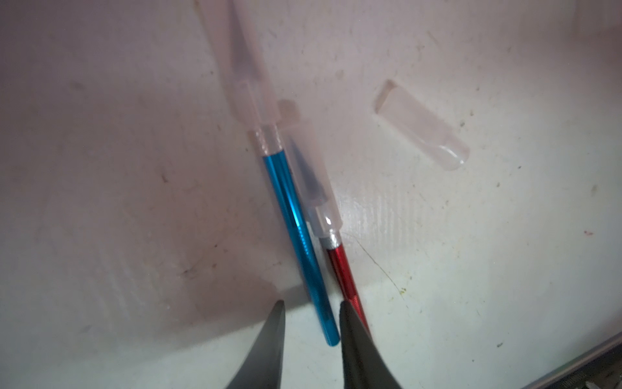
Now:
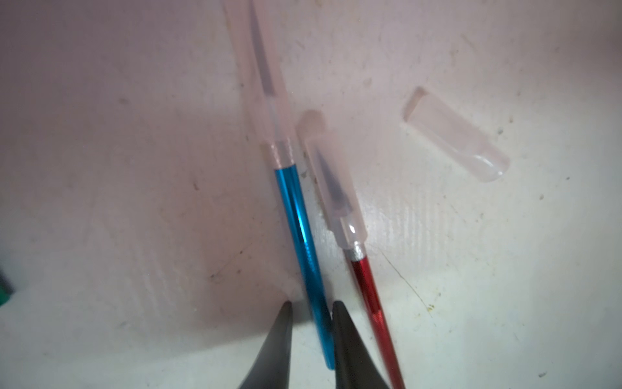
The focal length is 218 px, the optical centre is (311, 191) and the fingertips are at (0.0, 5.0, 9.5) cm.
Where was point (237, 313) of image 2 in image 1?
[215, 308]
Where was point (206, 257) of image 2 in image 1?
[179, 252]
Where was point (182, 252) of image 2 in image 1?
[152, 248]
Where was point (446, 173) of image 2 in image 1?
[414, 163]
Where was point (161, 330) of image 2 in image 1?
[131, 331]
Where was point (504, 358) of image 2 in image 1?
[468, 332]
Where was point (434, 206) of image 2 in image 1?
[404, 195]
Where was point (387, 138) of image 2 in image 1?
[360, 129]
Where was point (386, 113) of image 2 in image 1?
[358, 104]
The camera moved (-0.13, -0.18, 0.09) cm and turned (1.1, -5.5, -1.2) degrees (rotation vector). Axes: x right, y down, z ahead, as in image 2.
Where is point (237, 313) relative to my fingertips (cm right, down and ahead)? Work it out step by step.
In image 1: (215, 308)
Lens distortion: small
Corrected for the turn = (215, 308) rotated by (-1.1, 5.5, 1.2) degrees = (236, 307)
Parallax in y = 307 - 313 = -6 px, too small to triangulate
Depth by eye ≈ 9.1 cm
Right of the camera ≈ -3.1 cm
Down from the camera ≈ 4.8 cm
From the fingertips = (right, down, depth) - fingertips = (-3.1, 4.8, 9.1) - (0.0, 5.0, 9.5) = (-3.1, -0.2, -0.4) cm
Between the fingers? maybe
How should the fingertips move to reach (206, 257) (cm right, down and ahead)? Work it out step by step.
In image 1: (179, 252)
Lens distortion: small
Corrected for the turn = (179, 252) rotated by (-1.1, 5.5, 1.2) degrees = (204, 251)
Parallax in y = 251 - 257 = -6 px, too small to triangulate
Depth by eye ≈ 8.2 cm
Right of the camera ≈ -4.0 cm
Down from the camera ≈ 2.3 cm
From the fingertips = (right, down, depth) - fingertips = (-4.0, 2.3, 8.2) - (0.0, 5.0, 9.5) = (-4.0, -2.7, -1.3) cm
Between the fingers? no
